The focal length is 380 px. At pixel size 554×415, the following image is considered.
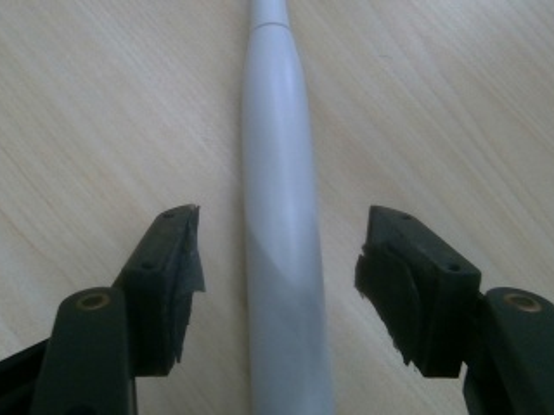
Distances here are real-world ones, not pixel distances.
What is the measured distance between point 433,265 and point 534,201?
0.133m

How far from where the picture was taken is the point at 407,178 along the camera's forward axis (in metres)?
0.162

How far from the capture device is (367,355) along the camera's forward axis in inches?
5.65

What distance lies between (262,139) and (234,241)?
3.8 centimetres

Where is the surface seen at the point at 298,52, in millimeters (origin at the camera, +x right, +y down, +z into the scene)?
(9, -66, 160)

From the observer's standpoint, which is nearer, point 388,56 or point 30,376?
point 30,376

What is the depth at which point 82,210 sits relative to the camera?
0.127 m

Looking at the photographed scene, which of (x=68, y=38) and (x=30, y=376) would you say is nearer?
(x=30, y=376)

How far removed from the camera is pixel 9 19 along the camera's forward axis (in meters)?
0.132

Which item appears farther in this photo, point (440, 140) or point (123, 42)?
point (440, 140)

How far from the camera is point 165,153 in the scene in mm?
138

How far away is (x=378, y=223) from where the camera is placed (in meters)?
0.096

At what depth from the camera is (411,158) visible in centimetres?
16.4

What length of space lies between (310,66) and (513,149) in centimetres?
10.0

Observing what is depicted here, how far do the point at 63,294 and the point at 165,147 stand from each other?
6.2 cm

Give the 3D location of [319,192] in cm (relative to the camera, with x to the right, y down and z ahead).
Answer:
(1.6, -0.6, 15.1)

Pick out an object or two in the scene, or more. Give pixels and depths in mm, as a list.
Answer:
- handle (279, 199): 127 mm

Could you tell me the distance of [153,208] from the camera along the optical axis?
13.3cm
